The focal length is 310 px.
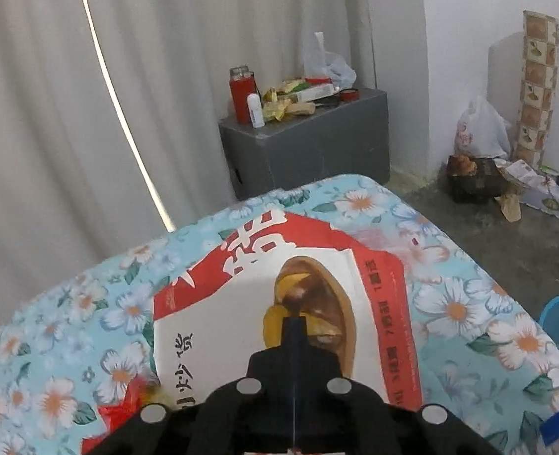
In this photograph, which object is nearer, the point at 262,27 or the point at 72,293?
the point at 72,293

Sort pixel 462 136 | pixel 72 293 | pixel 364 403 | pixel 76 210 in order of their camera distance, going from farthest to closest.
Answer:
1. pixel 462 136
2. pixel 76 210
3. pixel 72 293
4. pixel 364 403

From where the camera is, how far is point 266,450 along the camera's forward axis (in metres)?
0.062

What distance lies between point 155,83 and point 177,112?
12.0 centimetres

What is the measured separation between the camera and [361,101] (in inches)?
37.11

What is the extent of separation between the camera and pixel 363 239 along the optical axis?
30.4cm

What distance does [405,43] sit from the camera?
3.066ft

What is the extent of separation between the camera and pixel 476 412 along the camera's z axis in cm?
14.5

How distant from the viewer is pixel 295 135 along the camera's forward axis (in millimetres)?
855

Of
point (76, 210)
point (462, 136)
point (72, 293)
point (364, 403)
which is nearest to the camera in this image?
point (364, 403)

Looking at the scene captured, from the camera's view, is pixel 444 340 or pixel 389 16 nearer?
pixel 444 340

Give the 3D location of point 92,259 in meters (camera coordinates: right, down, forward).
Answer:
(-0.657, 0.098, 0.924)

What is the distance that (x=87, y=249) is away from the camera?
89.8 centimetres

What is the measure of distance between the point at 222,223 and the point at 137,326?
0.160 m

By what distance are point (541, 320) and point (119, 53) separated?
121.1cm

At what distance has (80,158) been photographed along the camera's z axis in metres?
0.749

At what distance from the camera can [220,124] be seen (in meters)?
0.996

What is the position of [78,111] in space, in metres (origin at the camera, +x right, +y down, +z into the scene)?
(-0.572, -0.341, 0.685)

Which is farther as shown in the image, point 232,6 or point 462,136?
point 462,136

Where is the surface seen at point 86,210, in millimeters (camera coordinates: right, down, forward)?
(-616, -66, 833)

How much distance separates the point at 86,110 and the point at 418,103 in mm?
1147

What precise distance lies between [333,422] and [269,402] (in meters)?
0.018

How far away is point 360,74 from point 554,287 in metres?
1.144
